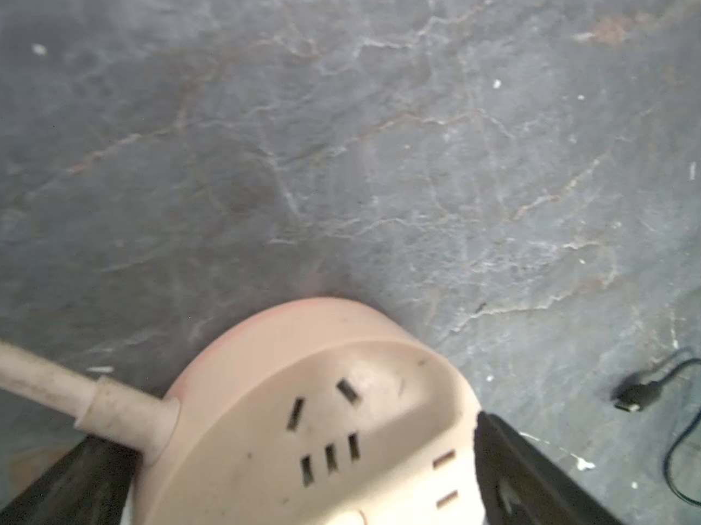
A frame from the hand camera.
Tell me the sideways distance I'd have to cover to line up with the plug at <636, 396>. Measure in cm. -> 17.3 cm right
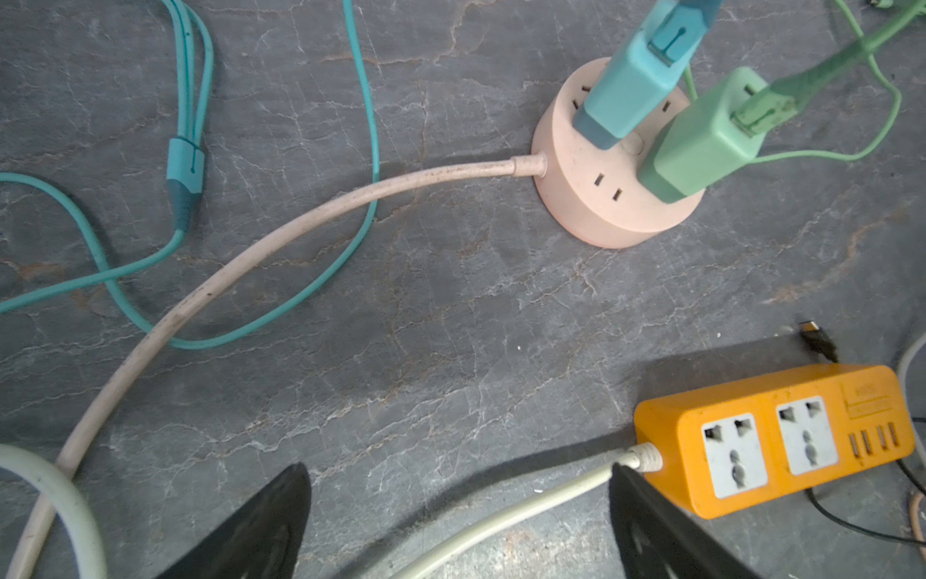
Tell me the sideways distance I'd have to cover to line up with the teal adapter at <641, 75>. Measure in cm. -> 7.9 cm right
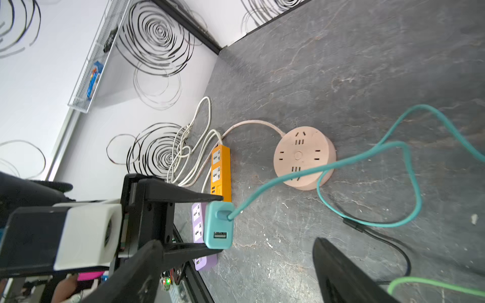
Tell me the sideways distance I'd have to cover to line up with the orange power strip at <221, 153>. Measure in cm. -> 3.8 cm left
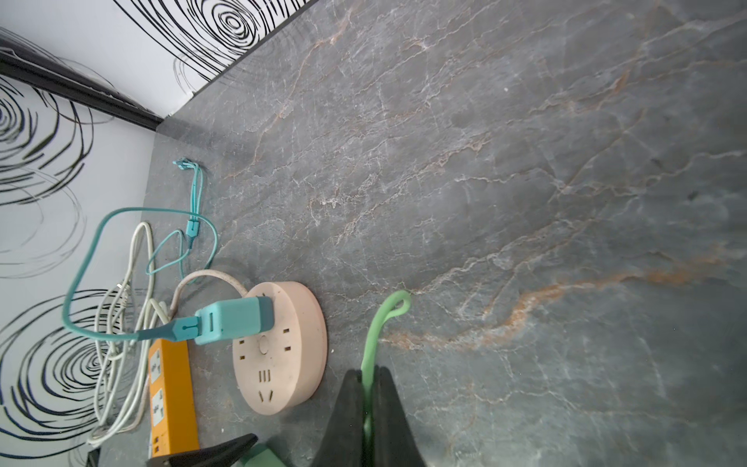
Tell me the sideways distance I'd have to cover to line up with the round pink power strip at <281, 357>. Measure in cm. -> 6.5 cm left
